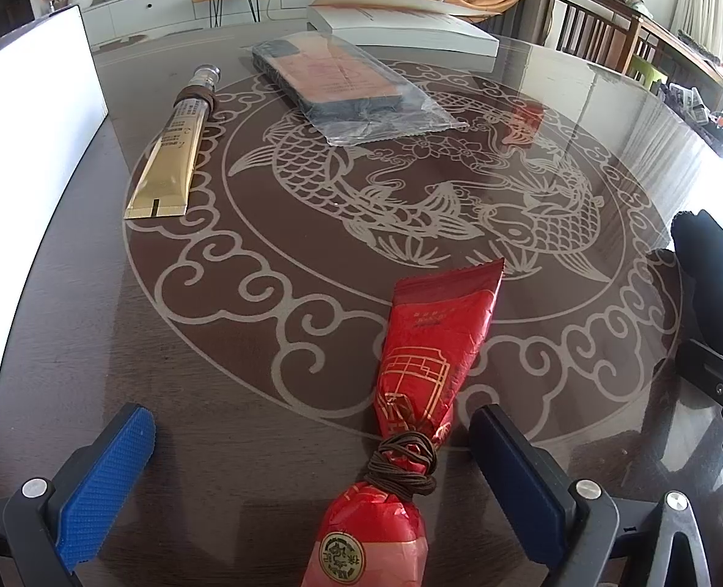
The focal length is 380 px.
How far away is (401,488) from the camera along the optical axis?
0.271ft

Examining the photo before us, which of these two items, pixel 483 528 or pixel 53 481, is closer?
pixel 53 481

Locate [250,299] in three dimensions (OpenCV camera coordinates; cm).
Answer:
(-4.2, 0.2, 13.8)

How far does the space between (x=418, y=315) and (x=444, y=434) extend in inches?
1.46

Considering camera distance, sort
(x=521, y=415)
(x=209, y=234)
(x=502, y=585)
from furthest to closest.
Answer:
(x=209, y=234)
(x=521, y=415)
(x=502, y=585)

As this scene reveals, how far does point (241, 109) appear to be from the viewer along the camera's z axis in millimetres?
227

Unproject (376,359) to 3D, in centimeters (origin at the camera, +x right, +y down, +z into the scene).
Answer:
(0.5, 2.3, 12.9)

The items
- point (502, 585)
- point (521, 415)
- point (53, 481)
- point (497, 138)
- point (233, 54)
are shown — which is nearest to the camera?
point (53, 481)

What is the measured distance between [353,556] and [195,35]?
521 millimetres

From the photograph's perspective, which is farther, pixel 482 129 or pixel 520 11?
pixel 520 11

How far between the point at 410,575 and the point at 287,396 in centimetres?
6.9

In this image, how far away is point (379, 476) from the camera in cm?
8.4

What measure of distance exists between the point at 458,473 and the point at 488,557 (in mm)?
31

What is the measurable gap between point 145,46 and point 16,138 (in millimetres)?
345

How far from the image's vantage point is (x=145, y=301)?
132 mm

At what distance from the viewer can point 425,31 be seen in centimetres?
33.7

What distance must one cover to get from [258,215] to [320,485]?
0.12 m

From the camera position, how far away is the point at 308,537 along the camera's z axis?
92 mm

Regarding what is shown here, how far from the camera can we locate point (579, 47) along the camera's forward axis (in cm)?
161.6

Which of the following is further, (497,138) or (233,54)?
(233,54)

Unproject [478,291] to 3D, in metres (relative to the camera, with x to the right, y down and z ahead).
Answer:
(0.037, -0.001, 0.113)

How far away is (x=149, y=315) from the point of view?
128 mm

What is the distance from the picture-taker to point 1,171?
0.343 feet
